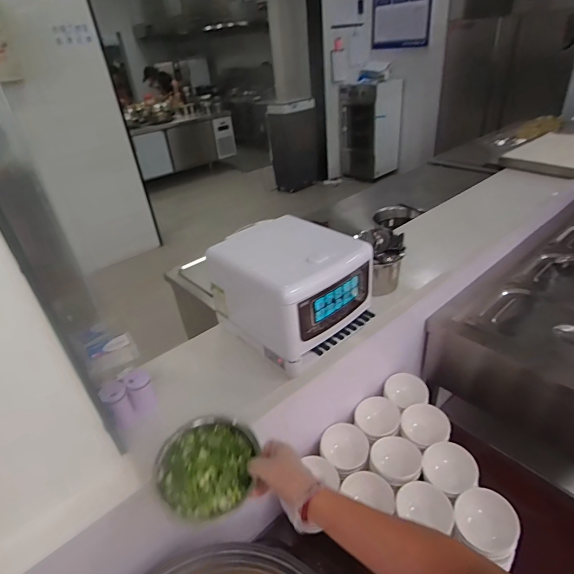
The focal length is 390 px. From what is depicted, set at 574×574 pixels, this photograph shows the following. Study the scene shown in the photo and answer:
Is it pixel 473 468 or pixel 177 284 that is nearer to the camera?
pixel 473 468

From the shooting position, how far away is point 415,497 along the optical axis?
86.0 cm

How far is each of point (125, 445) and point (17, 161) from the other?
1.634 feet

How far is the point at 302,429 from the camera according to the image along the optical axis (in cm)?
104.6

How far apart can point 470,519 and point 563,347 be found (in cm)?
57.6

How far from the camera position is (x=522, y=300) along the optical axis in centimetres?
123.1

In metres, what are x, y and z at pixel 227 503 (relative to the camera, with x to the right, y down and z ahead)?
(-0.084, 0.306, 0.545)

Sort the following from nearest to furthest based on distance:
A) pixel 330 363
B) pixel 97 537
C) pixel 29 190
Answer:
pixel 29 190 → pixel 97 537 → pixel 330 363

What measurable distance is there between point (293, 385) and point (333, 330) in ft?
1.077

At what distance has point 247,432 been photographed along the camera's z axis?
0.622m

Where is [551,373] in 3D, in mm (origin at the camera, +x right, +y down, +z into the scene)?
(688, 225, 996)

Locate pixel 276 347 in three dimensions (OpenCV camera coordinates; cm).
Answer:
(-2.0, 12.2, 78.0)

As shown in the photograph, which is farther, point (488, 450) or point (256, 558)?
point (488, 450)

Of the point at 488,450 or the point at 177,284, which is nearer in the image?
the point at 488,450

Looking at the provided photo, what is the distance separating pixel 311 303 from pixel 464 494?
0.555 meters

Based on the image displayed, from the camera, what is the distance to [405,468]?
90.9 centimetres

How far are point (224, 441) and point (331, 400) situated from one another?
0.537 metres

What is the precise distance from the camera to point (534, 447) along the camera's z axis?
1100 mm

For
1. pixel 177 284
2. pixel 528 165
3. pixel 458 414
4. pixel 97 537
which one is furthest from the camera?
pixel 528 165

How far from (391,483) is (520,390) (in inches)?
18.34

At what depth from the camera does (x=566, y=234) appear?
154.6 cm

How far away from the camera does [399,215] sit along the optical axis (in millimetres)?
1645

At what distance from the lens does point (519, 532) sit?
0.781m
